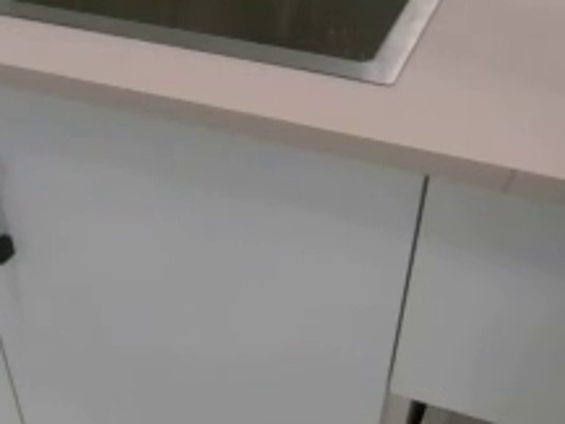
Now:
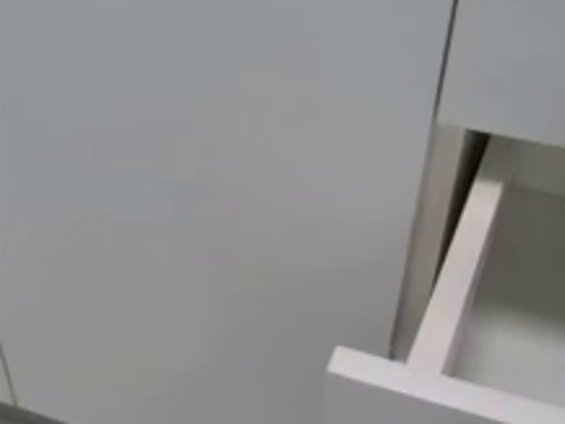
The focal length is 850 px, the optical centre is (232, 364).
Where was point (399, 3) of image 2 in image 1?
[361, 321]
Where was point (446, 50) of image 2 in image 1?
[396, 351]
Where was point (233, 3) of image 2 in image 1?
[237, 303]
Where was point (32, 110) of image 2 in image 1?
[77, 343]
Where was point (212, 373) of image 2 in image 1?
out of view
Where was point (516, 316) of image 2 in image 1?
out of view
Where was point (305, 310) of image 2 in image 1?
out of view
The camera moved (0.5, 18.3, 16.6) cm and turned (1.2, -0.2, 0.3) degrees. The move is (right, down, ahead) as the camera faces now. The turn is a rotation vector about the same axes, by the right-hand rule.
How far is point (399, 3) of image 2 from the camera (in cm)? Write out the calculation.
In image 1: (361, 321)
Lens distortion: small
With the camera's turn undone = (361, 321) rotated by (-1.2, 0.2, -0.3) degrees = (364, 338)
Shift in y = 338 - 3 = 335 px
Pixels from centre = 338 - 364 = -26 px
Depth = (focal length · move down - pixels from centre · move ahead) / shift = (850 · 18.3 - (-26) · 16.6) / 335 = (15555 - (-431.6)) / 335 = 15986.6 / 335 = 47.7 cm
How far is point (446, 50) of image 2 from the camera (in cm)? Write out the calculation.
In image 1: (396, 351)
Lens distortion: small
With the camera's turn undone = (396, 351) rotated by (-1.2, 0.2, -0.3) degrees = (399, 368)
Shift in y = 368 - 50 = 318 px
Pixels from centre = 368 - 364 = 4 px
Depth = (focal length · move down - pixels from centre · move ahead) / shift = (850 · 18.3 - 4 · 16.6) / 318 = (15555 - 66.4) / 318 = 15488.6 / 318 = 48.7 cm
